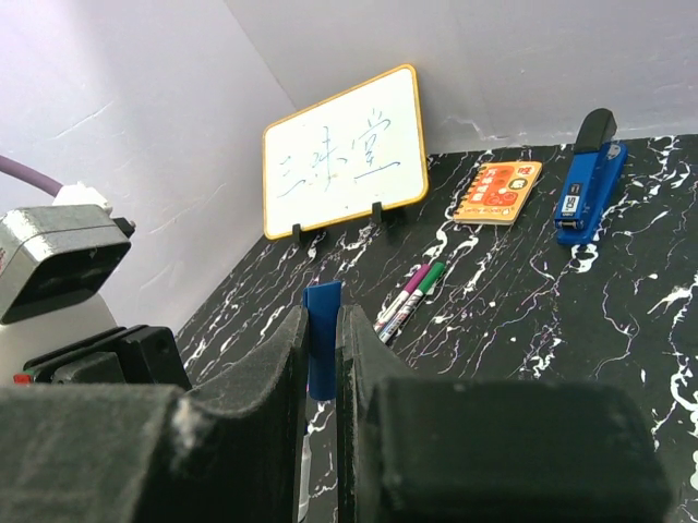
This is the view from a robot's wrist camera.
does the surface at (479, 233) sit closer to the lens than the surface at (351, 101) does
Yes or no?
Yes

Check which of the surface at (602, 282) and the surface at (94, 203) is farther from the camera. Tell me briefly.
The surface at (602, 282) is deeper.

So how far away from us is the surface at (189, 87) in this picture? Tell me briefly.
Depth: 71.6 centimetres.

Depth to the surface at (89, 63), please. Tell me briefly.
Somewhere near 62.1 centimetres.

